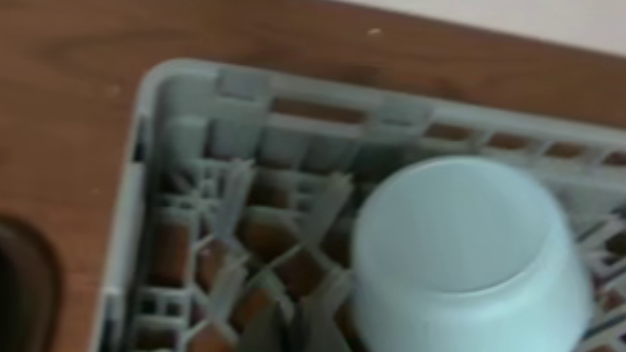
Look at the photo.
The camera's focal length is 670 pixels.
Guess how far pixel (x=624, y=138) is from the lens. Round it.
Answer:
Approximately 41 cm.
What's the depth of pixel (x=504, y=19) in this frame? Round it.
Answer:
Approximately 56 cm.
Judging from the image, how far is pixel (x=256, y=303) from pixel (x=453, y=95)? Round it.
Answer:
Approximately 24 cm.
